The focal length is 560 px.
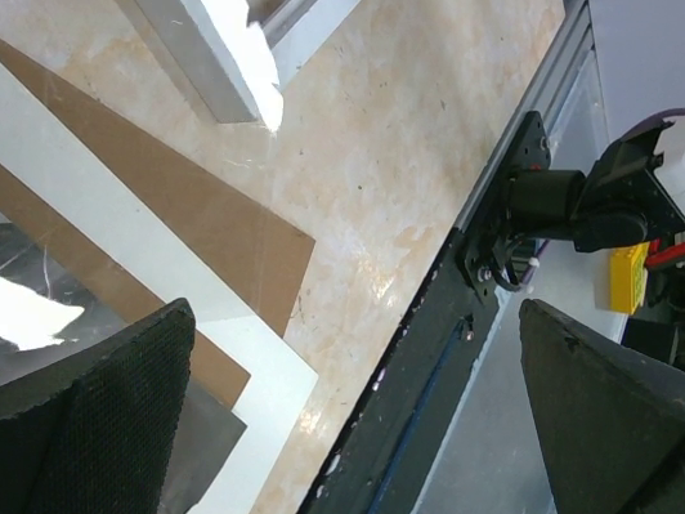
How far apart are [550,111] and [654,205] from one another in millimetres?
218

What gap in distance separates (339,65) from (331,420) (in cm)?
21.7

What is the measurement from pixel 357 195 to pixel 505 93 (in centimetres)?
23.5

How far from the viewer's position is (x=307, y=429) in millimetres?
335

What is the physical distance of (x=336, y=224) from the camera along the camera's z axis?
13.14 inches

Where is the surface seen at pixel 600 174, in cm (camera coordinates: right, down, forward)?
(20.4, -6.5, 43.0)

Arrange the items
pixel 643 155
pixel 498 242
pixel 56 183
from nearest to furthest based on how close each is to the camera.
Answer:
pixel 56 183, pixel 643 155, pixel 498 242

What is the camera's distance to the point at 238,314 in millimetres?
279

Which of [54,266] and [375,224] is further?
[375,224]

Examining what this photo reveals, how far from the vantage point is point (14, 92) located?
18.9cm

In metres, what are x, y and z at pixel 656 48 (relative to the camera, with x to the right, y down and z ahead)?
(0.380, -0.253, 0.653)

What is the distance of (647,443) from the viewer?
0.273 ft

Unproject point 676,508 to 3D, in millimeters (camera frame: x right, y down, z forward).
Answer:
(46, 35, 76)

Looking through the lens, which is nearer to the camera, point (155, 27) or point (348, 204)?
point (155, 27)

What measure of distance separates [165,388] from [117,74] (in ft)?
0.473

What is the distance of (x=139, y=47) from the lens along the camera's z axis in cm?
22.4

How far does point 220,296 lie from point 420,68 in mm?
222

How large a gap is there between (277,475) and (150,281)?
0.146 metres

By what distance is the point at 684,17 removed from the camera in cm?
61.1

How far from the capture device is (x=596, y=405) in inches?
3.96

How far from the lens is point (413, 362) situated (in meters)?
0.420

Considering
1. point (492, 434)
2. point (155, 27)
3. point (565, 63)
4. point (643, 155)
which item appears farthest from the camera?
point (565, 63)

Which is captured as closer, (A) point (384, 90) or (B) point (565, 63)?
(A) point (384, 90)
